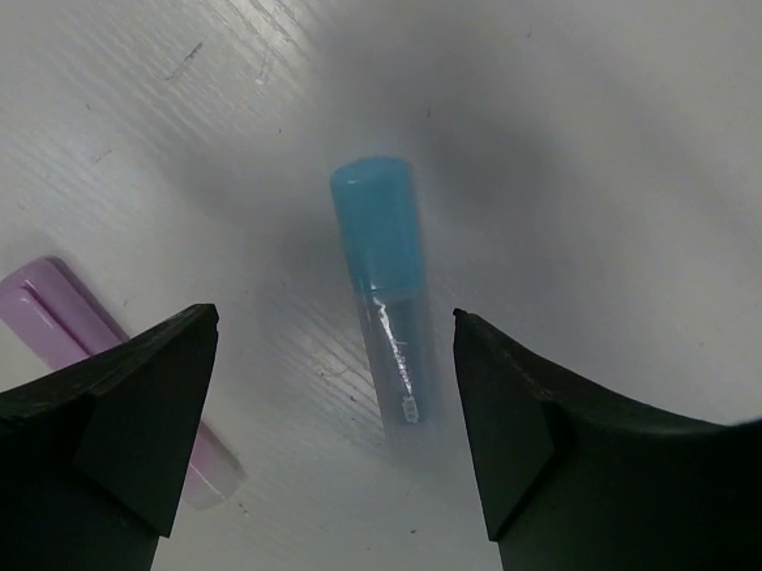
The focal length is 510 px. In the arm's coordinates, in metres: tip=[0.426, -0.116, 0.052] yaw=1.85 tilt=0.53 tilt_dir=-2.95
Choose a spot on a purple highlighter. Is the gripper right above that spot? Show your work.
Purple highlighter: pixel (43, 303)
Going straight down, the gripper lands at: (331, 273)
Gap right in the picture: about -0.098 m
Gap up in the picture: about -0.005 m
Picture right, in the arm's axes = (cos(yaw), sin(yaw)) = (cos(1.85), sin(1.85)) = (-0.276, 0.961)
Picture up, in the arm's axes = (-sin(yaw), cos(yaw)) = (-0.961, -0.276)
Move = gap right * picture right + gap up * picture up = -0.098 * (-0.276, 0.961) + (-0.005) * (-0.961, -0.276) = (0.032, -0.093) m
Target = tip + move = (0.426, -0.116) + (0.032, -0.093) = (0.458, -0.209) m
Length of the move = sqrt(0.032^2 + (-0.093)^2) = 0.098 m
Lined up (within 0.02 m)? 0.098 >= 0.02, so no
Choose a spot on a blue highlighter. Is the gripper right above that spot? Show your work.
Blue highlighter: pixel (373, 196)
Going straight down, the gripper lands at: (331, 273)
Gap right in the picture: about 0.013 m
Gap up in the picture: about 0.033 m
Picture right, in the arm's axes = (cos(yaw), sin(yaw)) = (cos(1.85), sin(1.85)) = (-0.276, 0.961)
Picture up, in the arm's axes = (-sin(yaw), cos(yaw)) = (-0.961, -0.276)
Move = gap right * picture right + gap up * picture up = 0.013 * (-0.276, 0.961) + 0.033 * (-0.961, -0.276) = (-0.035, 0.003) m
Target = tip + move = (0.426, -0.116) + (-0.035, 0.003) = (0.391, -0.113) m
Length of the move = sqrt((-0.035)^2 + 0.003^2) = 0.035 m
Lined up (within 0.02 m)? 0.035 >= 0.02, so no
